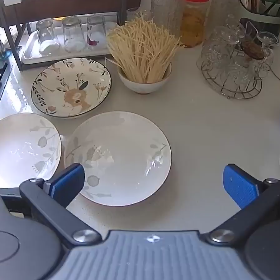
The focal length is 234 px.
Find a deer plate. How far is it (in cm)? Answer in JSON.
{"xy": [71, 86], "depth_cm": 50.9}
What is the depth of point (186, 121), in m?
0.490
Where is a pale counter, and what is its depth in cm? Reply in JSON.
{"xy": [202, 116], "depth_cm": 50.2}
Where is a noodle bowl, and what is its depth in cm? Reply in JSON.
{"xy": [143, 80], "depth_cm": 49.1}
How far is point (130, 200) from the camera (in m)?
0.355
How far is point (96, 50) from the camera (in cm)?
57.3
